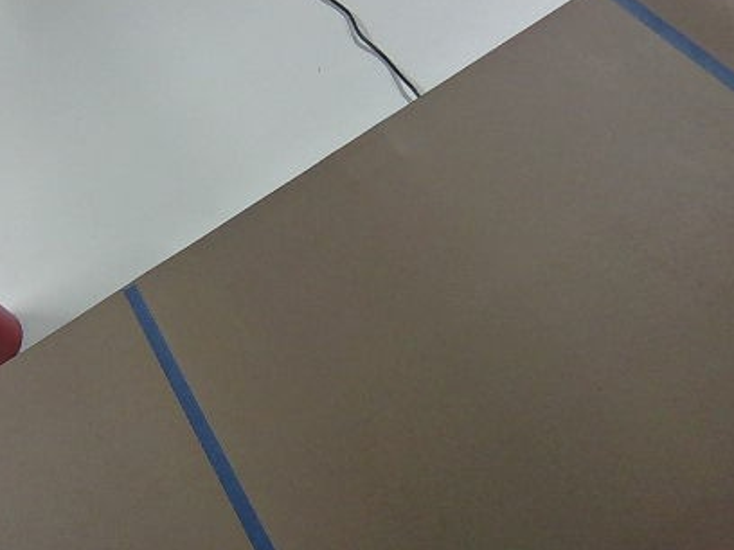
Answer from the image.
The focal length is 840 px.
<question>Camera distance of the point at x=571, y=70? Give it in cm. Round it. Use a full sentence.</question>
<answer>Seen from the camera, the point at x=571, y=70 lies at a depth of 59 cm.</answer>
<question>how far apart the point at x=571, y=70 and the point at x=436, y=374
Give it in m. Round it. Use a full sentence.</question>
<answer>The actual distance between the point at x=571, y=70 and the point at x=436, y=374 is close to 0.24 m.</answer>
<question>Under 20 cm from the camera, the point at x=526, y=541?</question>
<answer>Nope.</answer>
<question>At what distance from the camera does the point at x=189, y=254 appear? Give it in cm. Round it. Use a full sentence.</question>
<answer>Along the camera's viewing axis, the point at x=189, y=254 is 58 cm out.</answer>
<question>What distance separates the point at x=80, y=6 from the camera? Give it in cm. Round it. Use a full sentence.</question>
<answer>The point at x=80, y=6 appears at a camera distance of 91 cm.</answer>
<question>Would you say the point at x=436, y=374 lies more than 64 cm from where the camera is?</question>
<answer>Nope.</answer>
